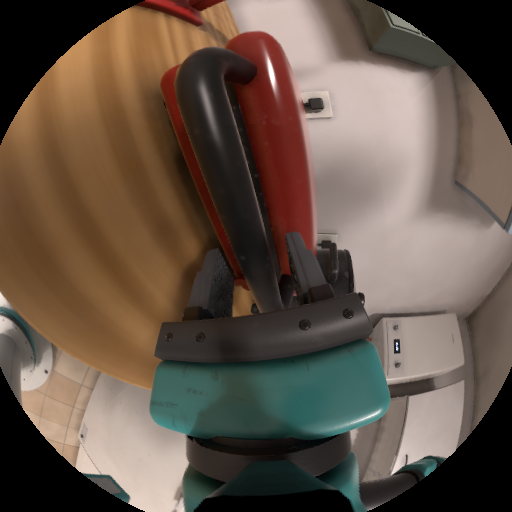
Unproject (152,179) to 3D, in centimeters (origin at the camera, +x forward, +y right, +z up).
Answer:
(11.4, -8.8, 6.5)

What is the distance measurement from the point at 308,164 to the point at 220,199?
0.089 metres

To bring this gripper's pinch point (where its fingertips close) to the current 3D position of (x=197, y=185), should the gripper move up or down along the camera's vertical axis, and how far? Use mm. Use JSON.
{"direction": "up", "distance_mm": 70}

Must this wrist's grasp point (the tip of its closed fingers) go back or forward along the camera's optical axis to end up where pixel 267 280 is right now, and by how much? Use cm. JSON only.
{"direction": "back", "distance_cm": 2.2}

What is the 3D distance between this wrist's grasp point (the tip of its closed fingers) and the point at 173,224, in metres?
0.086

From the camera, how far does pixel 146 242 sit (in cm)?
11.7

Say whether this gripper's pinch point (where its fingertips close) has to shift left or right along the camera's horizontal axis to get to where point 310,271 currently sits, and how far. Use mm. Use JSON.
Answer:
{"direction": "right", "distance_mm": 28}

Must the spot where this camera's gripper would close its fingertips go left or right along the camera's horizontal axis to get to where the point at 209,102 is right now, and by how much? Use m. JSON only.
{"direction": "left", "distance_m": 0.018}

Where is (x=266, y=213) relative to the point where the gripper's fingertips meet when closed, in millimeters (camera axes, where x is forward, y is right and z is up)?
(26, 9, 43)

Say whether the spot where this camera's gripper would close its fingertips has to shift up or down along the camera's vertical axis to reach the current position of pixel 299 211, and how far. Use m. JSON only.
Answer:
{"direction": "up", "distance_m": 0.040}

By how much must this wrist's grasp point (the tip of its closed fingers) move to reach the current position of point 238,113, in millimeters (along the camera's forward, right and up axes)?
(-35, -14, 112)

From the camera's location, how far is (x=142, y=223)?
11.2 cm

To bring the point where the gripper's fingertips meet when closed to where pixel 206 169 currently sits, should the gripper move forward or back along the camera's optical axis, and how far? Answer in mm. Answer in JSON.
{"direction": "back", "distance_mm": 69}

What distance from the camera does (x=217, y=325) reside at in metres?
0.066

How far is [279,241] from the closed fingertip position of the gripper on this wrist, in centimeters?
4.3

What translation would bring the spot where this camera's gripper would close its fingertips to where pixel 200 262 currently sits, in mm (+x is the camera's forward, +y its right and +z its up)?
(53, -64, -5)

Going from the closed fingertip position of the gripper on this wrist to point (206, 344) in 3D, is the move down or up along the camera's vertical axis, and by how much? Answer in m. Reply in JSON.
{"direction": "down", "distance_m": 0.034}

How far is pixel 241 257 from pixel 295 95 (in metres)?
0.124

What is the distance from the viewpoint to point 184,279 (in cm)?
16.0

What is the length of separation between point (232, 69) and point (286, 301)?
19.4cm
